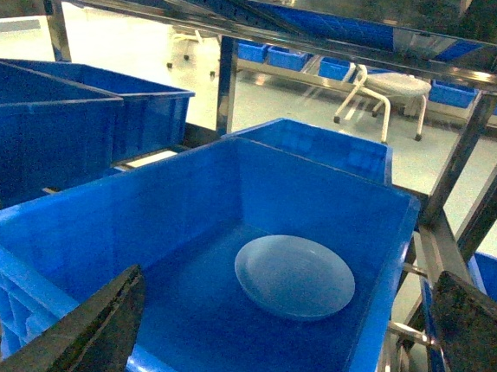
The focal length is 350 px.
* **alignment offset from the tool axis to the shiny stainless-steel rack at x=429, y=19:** right: 62 mm / up: 64 mm
